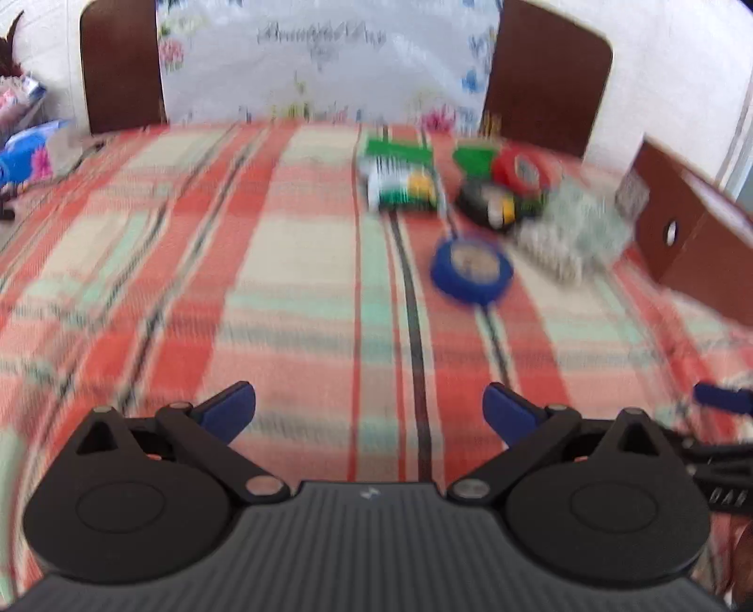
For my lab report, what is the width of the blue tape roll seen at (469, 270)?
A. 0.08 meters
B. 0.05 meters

B

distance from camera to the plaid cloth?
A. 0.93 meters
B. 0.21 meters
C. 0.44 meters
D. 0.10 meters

B

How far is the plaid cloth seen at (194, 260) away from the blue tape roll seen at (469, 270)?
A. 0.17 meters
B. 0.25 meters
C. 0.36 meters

A

